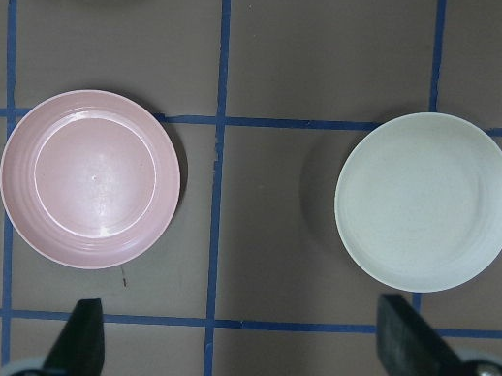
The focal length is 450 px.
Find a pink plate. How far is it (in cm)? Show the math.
Location: (90, 178)
Edges: (0, 179), (179, 179)
Apparent size = 179 - 0 = 179 px
Real size: about 20.2 cm
Depth = focal length * real size / apparent size = 450 * 20.2 / 179 = 50.8 cm
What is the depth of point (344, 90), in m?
0.517
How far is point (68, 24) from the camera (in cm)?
51.5
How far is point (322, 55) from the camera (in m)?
0.515
